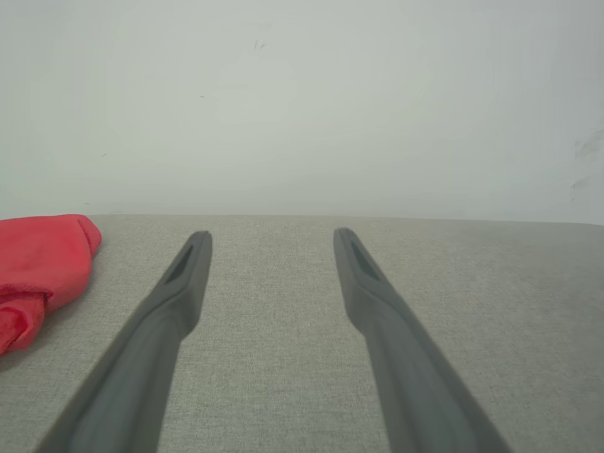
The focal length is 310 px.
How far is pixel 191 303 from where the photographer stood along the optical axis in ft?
0.268

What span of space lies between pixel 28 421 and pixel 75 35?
606mm

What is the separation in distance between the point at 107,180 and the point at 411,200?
0.672 meters

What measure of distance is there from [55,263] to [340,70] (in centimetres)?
53.9

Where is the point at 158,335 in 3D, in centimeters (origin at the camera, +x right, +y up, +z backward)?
(-3.3, -2.5, -6.8)

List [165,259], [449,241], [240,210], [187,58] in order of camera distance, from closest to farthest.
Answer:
[165,259]
[449,241]
[187,58]
[240,210]

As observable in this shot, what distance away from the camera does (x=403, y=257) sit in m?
0.395

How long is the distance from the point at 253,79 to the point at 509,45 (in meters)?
0.494

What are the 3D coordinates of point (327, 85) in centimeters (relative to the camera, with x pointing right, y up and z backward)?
(4.9, 27.2, -58.2)

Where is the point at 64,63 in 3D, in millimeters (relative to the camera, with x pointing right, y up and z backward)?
(-436, 299, -519)

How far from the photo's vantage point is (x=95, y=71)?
53.2cm

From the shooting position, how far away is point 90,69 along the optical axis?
0.529 m

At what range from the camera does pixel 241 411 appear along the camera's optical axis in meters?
0.214

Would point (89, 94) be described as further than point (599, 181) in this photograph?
No

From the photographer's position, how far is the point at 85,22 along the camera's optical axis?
493 mm

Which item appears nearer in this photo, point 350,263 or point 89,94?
point 350,263

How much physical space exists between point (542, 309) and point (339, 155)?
0.436 meters

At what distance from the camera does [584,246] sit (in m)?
0.477

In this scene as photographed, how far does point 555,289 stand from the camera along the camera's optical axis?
0.359 meters

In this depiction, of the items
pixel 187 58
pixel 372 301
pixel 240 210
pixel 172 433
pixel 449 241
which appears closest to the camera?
pixel 372 301

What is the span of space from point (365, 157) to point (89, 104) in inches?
22.14

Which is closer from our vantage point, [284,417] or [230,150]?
[284,417]

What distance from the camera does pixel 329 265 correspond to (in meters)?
0.367
